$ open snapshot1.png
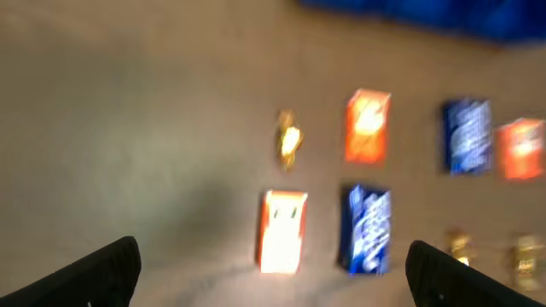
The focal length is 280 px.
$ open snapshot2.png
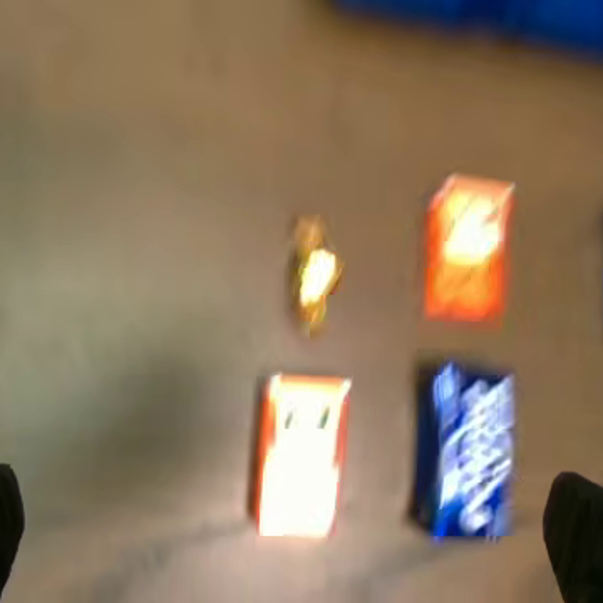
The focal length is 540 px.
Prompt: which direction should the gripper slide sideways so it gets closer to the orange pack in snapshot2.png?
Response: right

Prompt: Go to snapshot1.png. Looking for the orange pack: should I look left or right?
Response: right

